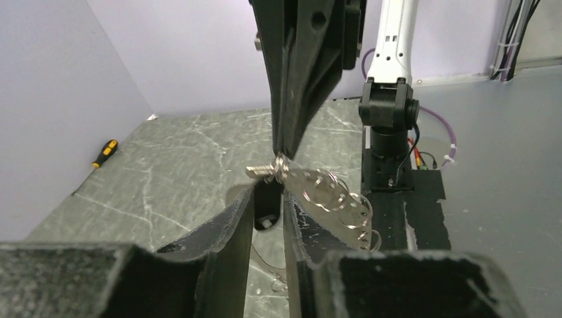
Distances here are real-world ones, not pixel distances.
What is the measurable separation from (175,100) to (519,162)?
2.933ft

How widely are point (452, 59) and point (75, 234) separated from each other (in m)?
0.932

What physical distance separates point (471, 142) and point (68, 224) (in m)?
0.832

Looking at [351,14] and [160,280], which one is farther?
[351,14]

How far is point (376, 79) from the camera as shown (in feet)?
1.449

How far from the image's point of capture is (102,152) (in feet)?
2.601

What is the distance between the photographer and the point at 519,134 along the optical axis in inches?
19.75

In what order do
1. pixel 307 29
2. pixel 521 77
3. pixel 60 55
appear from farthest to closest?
pixel 60 55 > pixel 521 77 > pixel 307 29

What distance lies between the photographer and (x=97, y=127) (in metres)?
0.793

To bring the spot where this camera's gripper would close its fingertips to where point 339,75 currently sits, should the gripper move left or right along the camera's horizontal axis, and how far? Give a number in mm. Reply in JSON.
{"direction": "right", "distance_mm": 49}

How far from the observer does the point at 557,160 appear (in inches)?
17.39

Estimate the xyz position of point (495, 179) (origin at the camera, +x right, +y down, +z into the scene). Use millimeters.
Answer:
(335, 29, 441)

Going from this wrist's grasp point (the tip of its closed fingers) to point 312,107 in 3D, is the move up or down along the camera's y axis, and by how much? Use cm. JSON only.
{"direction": "up", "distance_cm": 5.4}

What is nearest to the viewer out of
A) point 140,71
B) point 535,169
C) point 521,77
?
point 535,169

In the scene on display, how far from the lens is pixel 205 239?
8.3cm

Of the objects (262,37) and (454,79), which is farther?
(454,79)

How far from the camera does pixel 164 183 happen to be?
65.1 cm

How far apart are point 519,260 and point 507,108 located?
1.149 feet

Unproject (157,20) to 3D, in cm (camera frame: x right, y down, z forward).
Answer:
(-33.3, -38.0, 76.9)

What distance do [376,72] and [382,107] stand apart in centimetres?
5.6

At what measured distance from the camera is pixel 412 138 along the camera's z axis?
1.834 feet

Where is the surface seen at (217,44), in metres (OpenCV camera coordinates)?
(-0.171, -0.317, 0.778)

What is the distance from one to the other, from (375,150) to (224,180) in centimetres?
30.7

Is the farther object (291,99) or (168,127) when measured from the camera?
(168,127)

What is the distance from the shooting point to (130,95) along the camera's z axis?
903 mm

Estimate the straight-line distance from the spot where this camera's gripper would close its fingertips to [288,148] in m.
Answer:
0.039

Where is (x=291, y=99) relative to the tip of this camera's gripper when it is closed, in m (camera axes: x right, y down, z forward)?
(0.013, -0.054, 0.018)
